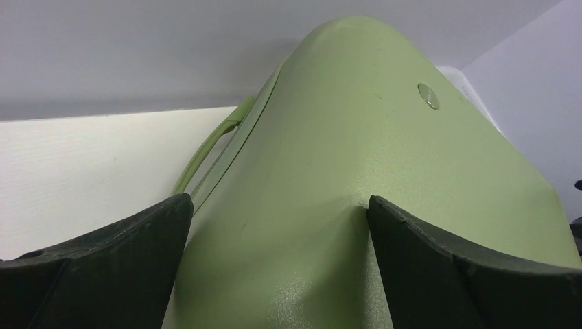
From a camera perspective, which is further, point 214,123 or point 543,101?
point 543,101

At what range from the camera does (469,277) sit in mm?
65

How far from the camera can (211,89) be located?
39.8 cm

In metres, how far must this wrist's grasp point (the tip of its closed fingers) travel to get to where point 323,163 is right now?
0.04

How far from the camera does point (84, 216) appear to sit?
0.28 meters

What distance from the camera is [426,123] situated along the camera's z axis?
0.23 meters

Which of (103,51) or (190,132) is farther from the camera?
(190,132)

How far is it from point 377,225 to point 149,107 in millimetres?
344

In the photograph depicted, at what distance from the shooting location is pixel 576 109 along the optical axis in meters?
0.67

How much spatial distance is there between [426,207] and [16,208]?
0.34 meters

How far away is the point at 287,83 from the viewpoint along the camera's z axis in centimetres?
20.5

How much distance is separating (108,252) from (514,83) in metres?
0.94

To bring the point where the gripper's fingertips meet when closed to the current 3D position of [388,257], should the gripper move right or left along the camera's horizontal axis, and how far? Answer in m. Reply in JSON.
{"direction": "right", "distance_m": 0.045}

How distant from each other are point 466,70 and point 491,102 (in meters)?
0.11

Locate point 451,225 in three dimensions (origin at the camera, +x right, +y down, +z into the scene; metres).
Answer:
(0.109, 0.038, 0.198)

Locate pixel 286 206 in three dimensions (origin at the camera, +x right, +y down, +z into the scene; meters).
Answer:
(-0.001, 0.019, 0.148)

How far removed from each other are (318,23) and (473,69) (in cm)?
64.8

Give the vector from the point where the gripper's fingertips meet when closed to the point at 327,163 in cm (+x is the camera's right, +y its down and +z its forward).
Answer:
(2.6, -2.0, 1.6)

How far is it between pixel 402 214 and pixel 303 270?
0.169 ft

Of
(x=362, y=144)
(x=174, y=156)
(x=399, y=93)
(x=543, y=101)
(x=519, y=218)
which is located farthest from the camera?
(x=543, y=101)

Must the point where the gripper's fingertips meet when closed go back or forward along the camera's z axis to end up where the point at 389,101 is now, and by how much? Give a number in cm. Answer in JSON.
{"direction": "forward", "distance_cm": 6.6}

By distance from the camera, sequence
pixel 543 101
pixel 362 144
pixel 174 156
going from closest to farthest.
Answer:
1. pixel 362 144
2. pixel 174 156
3. pixel 543 101

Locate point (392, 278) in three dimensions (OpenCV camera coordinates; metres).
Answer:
(0.040, 0.042, 0.113)

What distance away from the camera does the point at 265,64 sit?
39.6cm

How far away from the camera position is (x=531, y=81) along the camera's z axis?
0.72 metres

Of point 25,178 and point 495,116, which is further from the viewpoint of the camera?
point 495,116

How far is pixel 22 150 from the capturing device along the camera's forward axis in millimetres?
278
